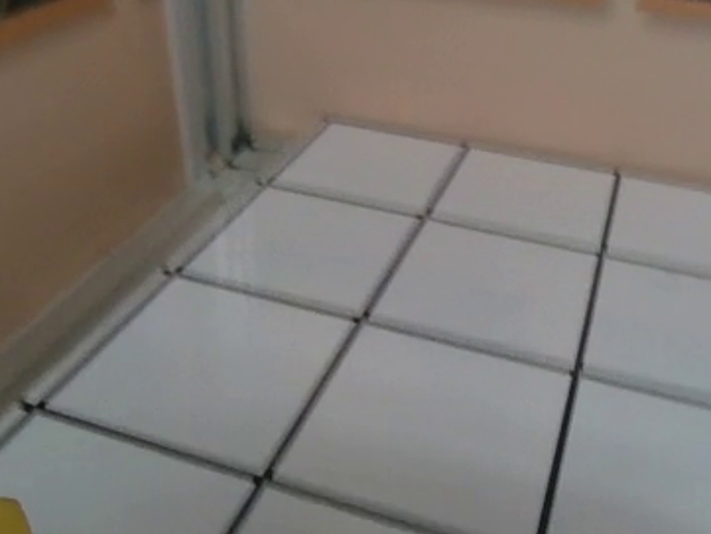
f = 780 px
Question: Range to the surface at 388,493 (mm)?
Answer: 281

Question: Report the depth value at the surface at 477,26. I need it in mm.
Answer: 477

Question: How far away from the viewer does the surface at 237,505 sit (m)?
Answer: 0.277

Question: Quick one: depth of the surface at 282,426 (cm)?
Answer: 30.8

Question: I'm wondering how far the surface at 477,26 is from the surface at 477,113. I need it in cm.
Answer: 5.7

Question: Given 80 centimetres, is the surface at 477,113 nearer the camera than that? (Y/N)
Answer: Y

